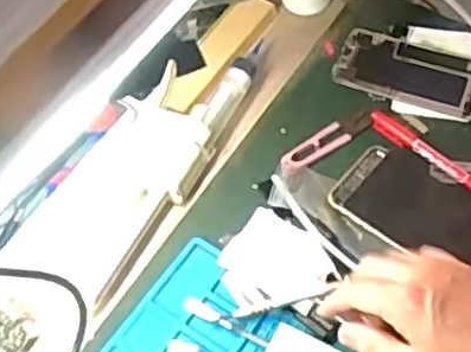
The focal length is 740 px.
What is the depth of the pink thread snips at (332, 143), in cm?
66.8
